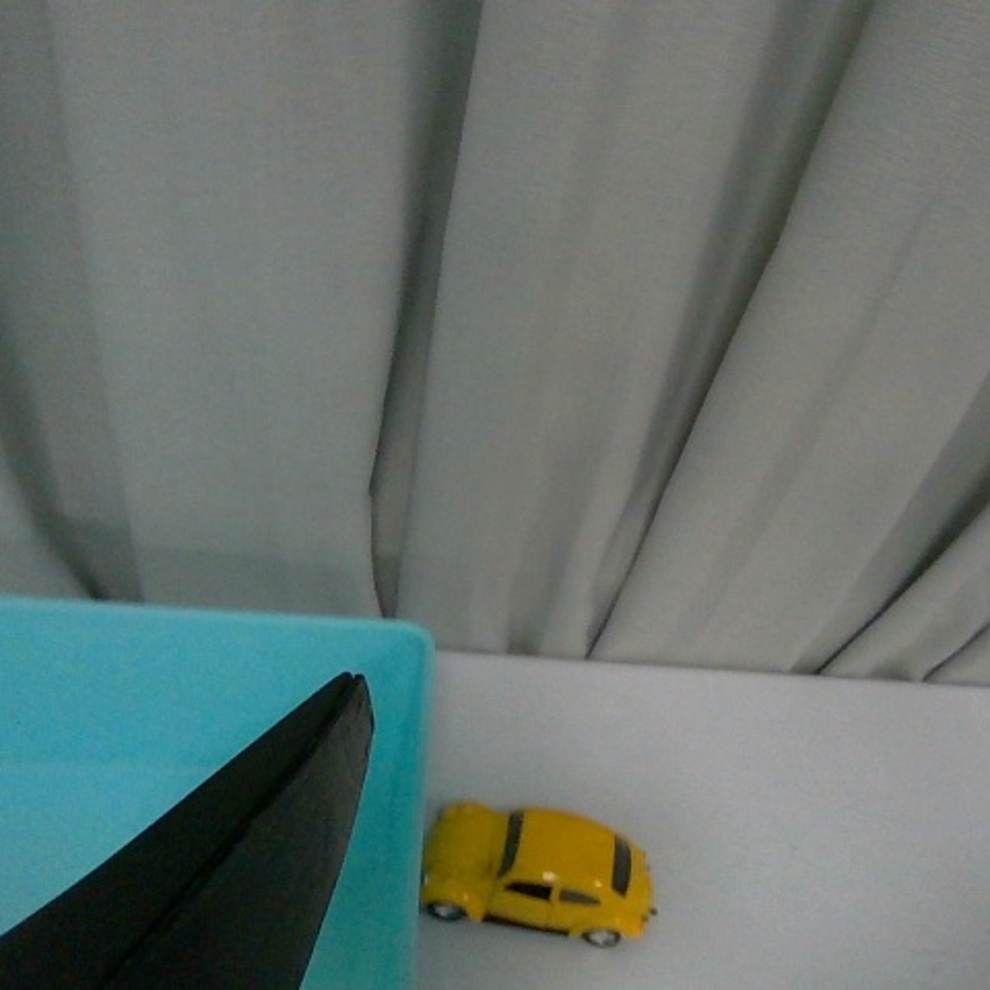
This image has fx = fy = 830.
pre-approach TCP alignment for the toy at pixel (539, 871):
Left: 4.1 cm and down: 23.7 cm
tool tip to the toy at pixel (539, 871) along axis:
14.6 cm
